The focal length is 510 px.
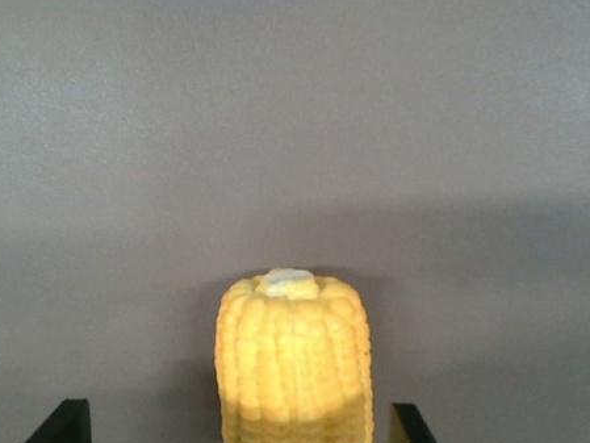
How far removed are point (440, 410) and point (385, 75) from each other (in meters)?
0.128

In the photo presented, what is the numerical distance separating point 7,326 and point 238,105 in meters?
0.125

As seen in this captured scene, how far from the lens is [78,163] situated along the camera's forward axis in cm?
18.7

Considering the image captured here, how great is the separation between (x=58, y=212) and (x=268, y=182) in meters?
0.081

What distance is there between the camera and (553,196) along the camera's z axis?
7.38 inches

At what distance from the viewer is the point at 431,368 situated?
7.67 inches

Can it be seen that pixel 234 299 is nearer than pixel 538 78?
Yes

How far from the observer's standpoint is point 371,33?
182mm

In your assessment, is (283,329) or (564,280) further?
(564,280)

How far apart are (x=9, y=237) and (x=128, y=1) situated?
99mm

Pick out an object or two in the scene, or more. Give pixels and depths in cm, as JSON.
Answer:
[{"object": "corn", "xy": [293, 405], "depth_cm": 14.9}]

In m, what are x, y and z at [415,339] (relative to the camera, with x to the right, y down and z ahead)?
(0.046, 0.045, 0.194)

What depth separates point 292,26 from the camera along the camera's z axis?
0.596ft

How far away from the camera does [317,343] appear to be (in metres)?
0.149

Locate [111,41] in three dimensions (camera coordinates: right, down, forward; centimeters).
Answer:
(-6.7, -6.5, 18.2)

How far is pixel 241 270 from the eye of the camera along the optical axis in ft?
0.627

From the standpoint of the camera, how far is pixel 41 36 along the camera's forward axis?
0.598 ft
